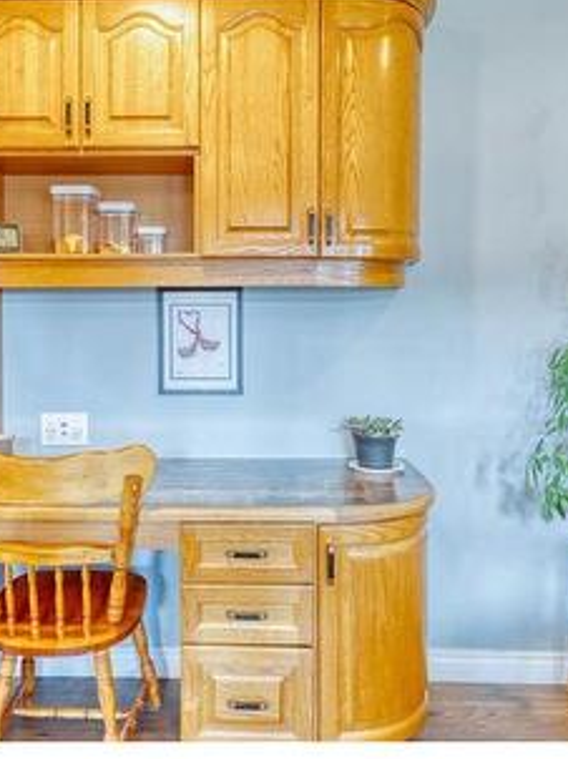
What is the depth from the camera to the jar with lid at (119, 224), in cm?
218.8
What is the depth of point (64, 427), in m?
2.35
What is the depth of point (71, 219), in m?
2.19
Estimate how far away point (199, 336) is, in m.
2.33
